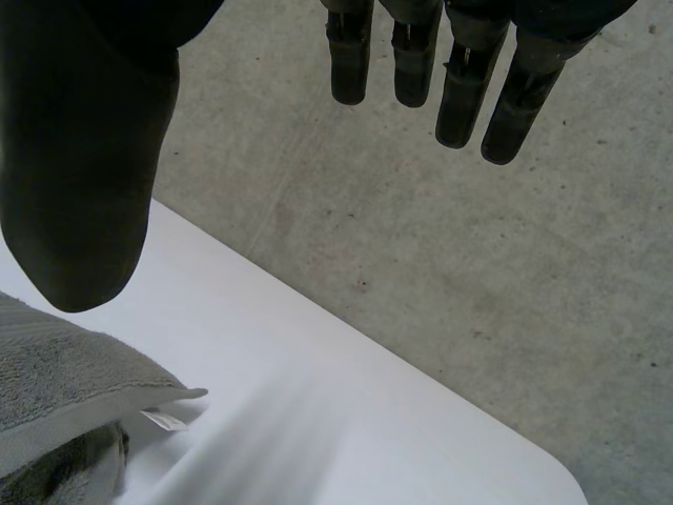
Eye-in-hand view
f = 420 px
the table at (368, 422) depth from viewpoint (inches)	19.4
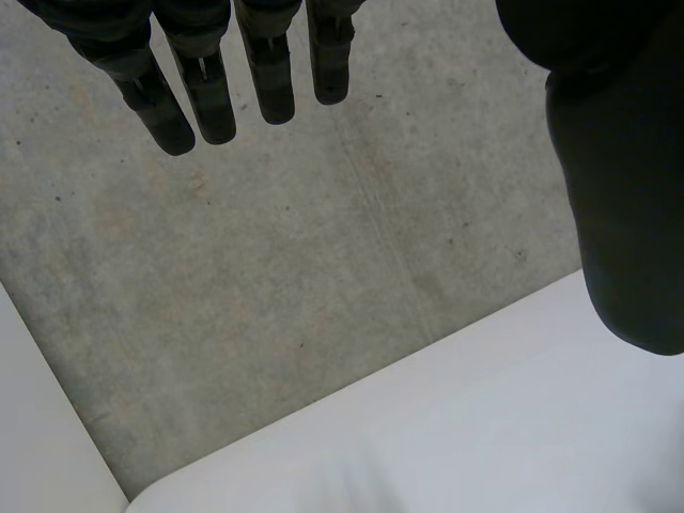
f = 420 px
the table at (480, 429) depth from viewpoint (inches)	18.3
